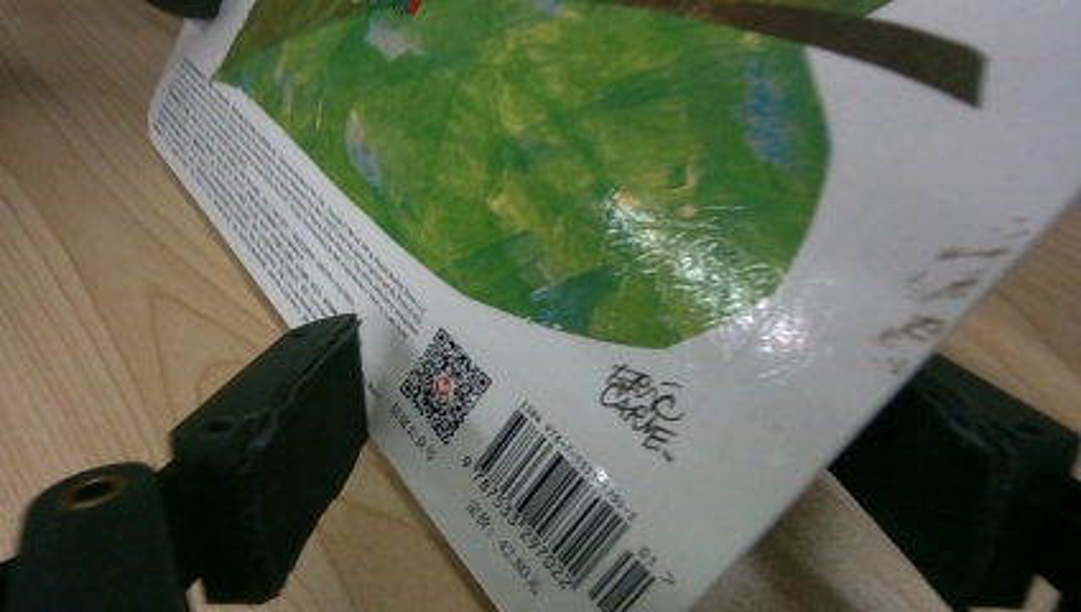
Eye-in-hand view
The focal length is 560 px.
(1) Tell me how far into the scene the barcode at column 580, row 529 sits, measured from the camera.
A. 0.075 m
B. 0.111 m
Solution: A
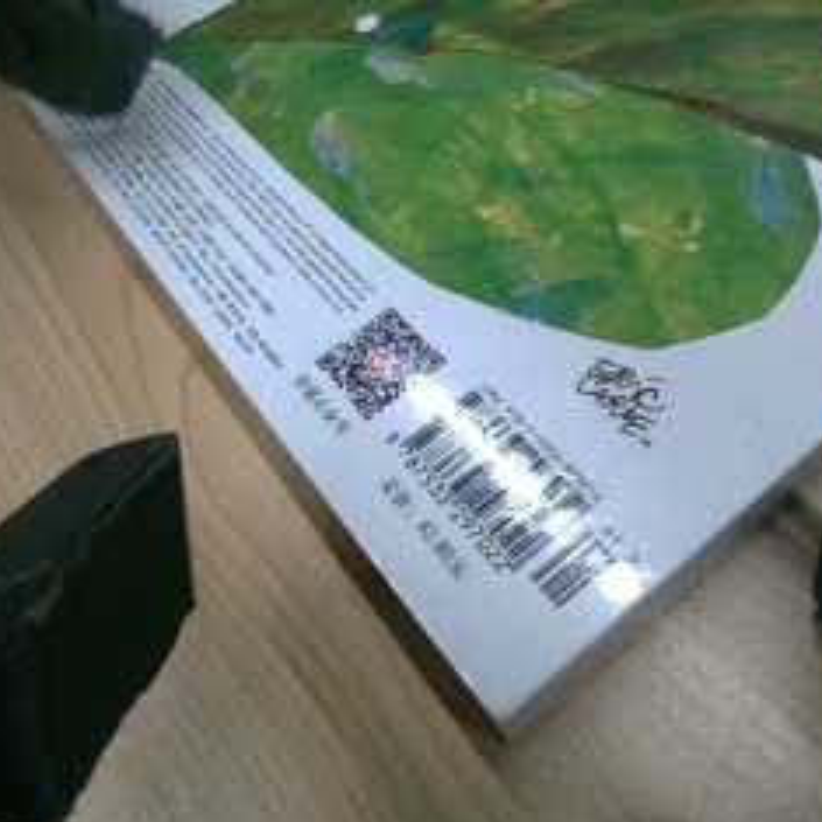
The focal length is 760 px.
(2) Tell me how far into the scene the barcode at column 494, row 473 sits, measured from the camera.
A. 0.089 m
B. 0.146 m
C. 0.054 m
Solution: A
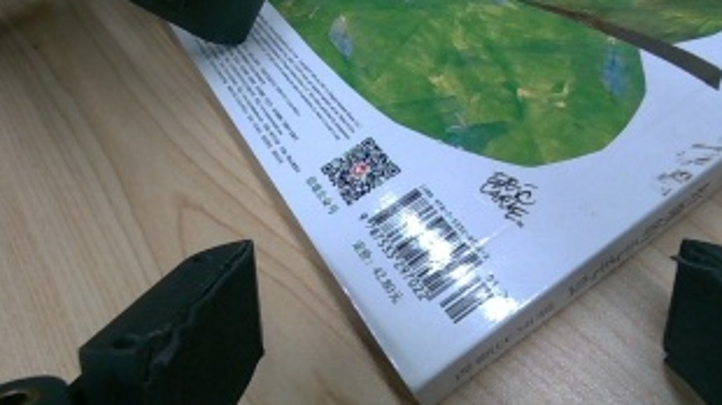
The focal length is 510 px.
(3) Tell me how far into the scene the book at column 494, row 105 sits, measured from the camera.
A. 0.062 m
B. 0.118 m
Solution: B
